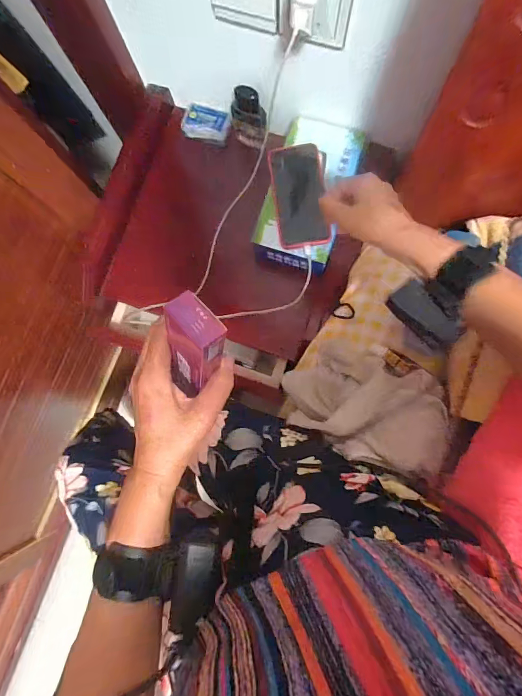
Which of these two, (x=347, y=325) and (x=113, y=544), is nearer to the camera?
(x=113, y=544)

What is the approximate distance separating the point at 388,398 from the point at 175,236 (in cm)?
54.6

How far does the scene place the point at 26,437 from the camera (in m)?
0.695

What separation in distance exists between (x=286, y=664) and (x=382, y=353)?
34.4 cm

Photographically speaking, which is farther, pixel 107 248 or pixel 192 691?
pixel 107 248

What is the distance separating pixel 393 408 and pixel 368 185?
0.256m

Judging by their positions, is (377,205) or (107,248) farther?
(107,248)

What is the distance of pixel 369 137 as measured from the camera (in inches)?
23.44

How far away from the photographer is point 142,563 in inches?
11.17

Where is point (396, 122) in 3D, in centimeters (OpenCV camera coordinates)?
(20.9, -35.0, 56.8)

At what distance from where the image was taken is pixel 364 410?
445 mm

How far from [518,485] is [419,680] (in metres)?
0.249

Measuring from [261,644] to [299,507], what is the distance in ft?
0.474

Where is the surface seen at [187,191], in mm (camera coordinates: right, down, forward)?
(-149, -316, 744)

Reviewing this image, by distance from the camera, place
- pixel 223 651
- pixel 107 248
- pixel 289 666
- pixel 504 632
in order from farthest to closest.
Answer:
pixel 107 248 → pixel 223 651 → pixel 289 666 → pixel 504 632

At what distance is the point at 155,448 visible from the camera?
0.948 feet

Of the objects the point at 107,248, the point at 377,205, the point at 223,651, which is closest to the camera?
the point at 223,651

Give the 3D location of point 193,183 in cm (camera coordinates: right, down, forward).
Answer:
(-13.6, -33.1, 73.9)

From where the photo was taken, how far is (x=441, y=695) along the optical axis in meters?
0.167

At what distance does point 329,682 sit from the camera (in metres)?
0.211

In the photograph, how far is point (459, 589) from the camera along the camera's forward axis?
226 mm

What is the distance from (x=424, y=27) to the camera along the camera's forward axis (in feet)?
1.633

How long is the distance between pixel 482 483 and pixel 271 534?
8.70 inches
